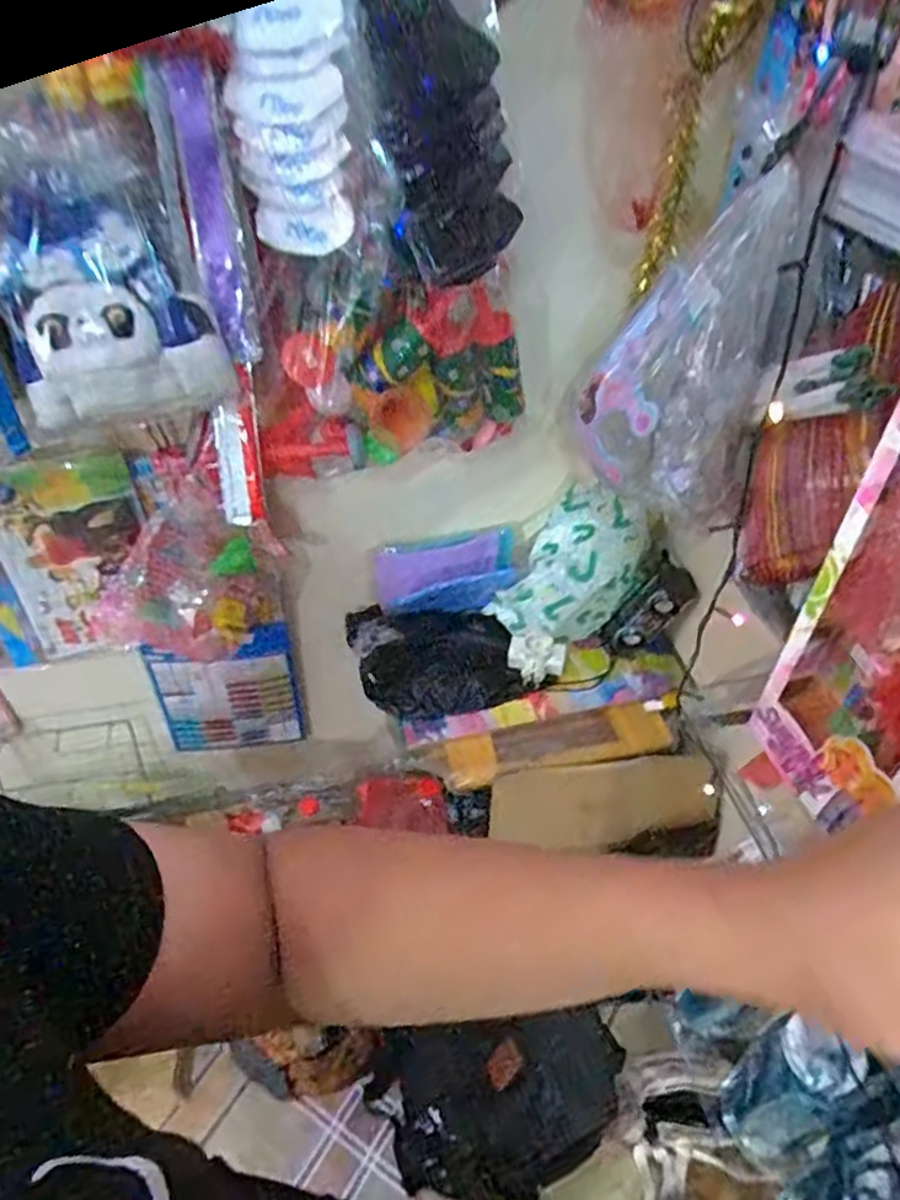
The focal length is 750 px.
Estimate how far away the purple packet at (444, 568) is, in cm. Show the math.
Opposite edges: (372, 586), (517, 559)
Physical size ~ 25.1 cm
Size in pixels = sqrt((517 - 372)**2 + (586 - 559)**2) = 147 px
Distance = focal length * physical size / size in pixels = 750 * 25.1 / 147 = 128.1 cm
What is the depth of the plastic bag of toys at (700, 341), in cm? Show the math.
Opposite edges: (783, 157), (699, 525)
Physical size ~ 39.4 cm
Size in pixels = sqrt((783 - 699)**2 + (525 - 157)**2) = 377 px
Distance = focal length * physical size / size in pixels = 750 * 39.4 / 377 = 78.4 cm
